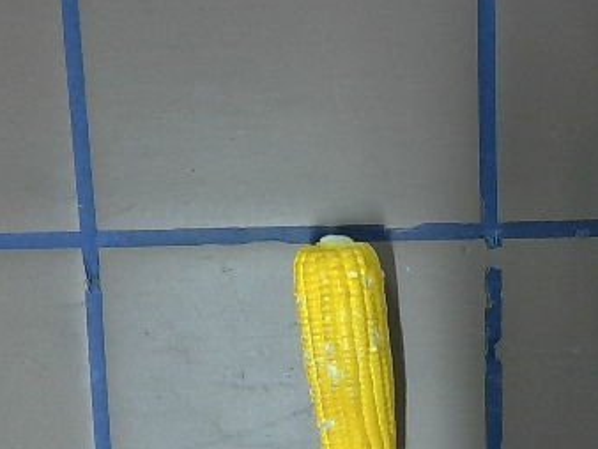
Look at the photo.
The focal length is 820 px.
dist the spot at pixel (275, 207) to the corn seen at (347, 388) (cm) ... 11.6
dist the spot at pixel (193, 294) to the spot at pixel (508, 230) (cm) ... 19.3
dist the spot at pixel (260, 2) to the spot at pixel (492, 105) (cm) ... 14.6
dist the spot at pixel (130, 304) to the spot at pixel (565, 315) (cm) ... 26.2
the corn seen at (347, 388) z-depth (cm) ... 44.9
depth reading for the spot at pixel (193, 294) (cm) ... 50.3
the spot at pixel (565, 315) distance to camera (cm) ... 47.6
